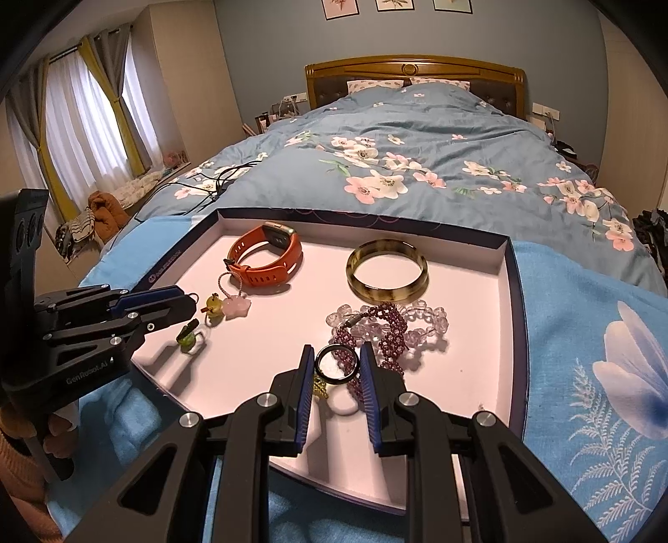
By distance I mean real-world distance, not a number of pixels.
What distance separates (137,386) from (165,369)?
0.110 feet

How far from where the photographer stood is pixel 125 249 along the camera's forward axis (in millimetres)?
318

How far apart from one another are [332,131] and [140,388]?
2.732ft

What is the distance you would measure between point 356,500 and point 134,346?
5.23 inches

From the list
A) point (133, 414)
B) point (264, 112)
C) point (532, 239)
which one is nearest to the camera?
point (133, 414)

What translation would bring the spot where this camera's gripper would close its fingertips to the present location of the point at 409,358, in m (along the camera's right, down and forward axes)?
(0.043, 0.004, 0.015)

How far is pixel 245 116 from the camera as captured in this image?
2228 mm

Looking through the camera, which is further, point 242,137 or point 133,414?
point 242,137

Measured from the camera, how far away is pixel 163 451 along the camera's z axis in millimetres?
49

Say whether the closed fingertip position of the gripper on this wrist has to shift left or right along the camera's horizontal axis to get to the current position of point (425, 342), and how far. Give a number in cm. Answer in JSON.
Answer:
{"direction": "right", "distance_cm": 5.4}

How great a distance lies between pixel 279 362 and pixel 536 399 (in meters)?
0.16

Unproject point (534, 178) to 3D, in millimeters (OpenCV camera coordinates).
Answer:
(568, -316, 517)

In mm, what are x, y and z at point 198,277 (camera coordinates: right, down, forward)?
(-135, -12, 228)

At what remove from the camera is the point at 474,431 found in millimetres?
61

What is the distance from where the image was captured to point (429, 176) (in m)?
0.55

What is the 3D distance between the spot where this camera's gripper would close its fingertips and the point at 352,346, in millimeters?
16

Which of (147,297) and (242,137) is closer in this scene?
(147,297)

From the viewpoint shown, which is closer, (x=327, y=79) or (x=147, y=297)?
(x=147, y=297)

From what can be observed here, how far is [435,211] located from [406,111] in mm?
914

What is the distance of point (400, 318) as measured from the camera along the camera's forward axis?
144mm

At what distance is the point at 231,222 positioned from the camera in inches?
10.49

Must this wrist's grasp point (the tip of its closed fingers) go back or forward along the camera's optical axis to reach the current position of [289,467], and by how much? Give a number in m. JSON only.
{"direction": "back", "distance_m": 0.022}

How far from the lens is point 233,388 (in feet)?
0.47

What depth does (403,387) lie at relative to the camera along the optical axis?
0.295ft

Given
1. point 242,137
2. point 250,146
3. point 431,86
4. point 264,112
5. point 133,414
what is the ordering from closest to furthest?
1. point 133,414
2. point 250,146
3. point 431,86
4. point 264,112
5. point 242,137

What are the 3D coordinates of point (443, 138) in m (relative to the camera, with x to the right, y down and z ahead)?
(0.397, -0.554, 0.767)

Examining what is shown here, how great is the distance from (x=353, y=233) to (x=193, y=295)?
156mm
